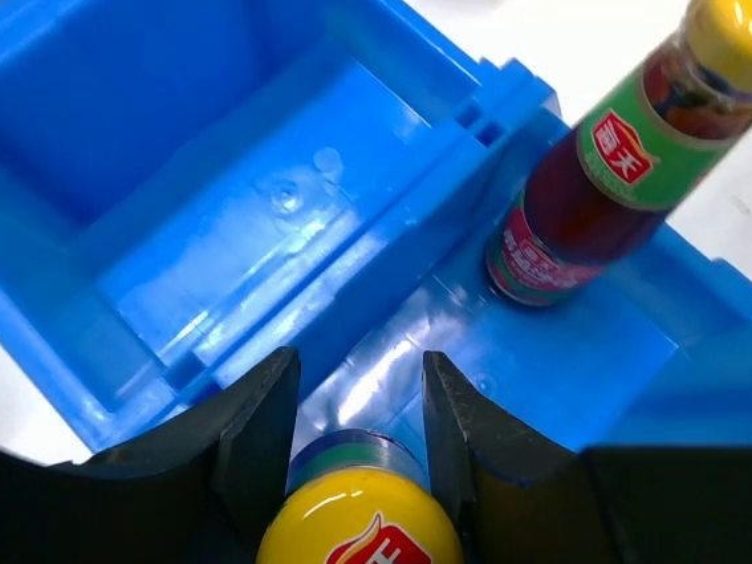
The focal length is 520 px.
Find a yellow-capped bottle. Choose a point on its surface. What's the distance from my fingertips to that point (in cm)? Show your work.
Where the fingertips would meet: pixel (359, 362), depth ≈ 14.9 cm
Yellow-capped bottle: pixel (360, 543), depth ≈ 7.9 cm
Ahead = object depth − fingertip depth = 7.9 − 14.9 = -7.0 cm
Right of the fingertips ≈ 0.3 cm
Down from the fingertips ≈ 2.0 cm
Straight-line distance = √(ahead² + right² + down²) = √((-7.0)² + 0.3² + 2.0²) = 7.3 cm
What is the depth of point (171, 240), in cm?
29.0
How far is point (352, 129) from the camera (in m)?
0.31
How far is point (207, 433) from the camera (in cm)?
8.6
